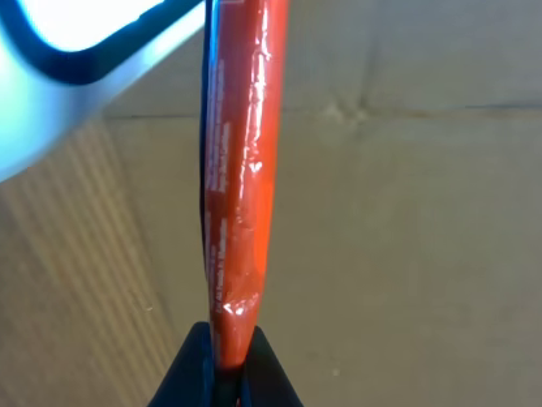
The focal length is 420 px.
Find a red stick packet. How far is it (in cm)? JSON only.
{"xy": [249, 4], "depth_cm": 6.3}
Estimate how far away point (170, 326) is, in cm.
27.1
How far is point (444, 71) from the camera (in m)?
0.164
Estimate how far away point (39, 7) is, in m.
0.070
